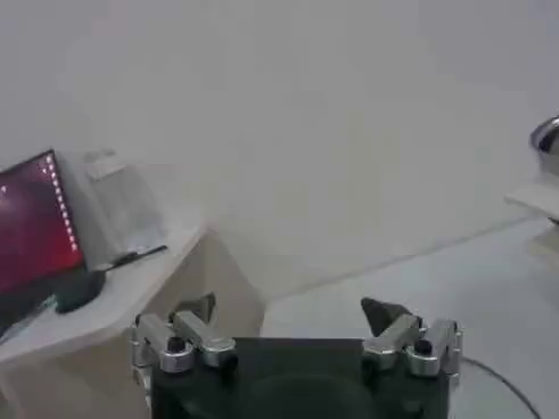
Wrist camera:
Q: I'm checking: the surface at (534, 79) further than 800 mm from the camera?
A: no
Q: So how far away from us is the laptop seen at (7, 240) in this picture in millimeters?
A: 780 mm
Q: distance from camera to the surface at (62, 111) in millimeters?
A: 745 mm
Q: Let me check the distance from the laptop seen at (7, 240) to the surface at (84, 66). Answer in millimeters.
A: 401 mm
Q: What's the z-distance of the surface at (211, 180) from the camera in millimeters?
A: 739 mm
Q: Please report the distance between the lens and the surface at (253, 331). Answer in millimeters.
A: 799 mm
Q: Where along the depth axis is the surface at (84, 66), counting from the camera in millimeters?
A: 716 mm
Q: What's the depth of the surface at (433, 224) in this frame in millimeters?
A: 710 mm
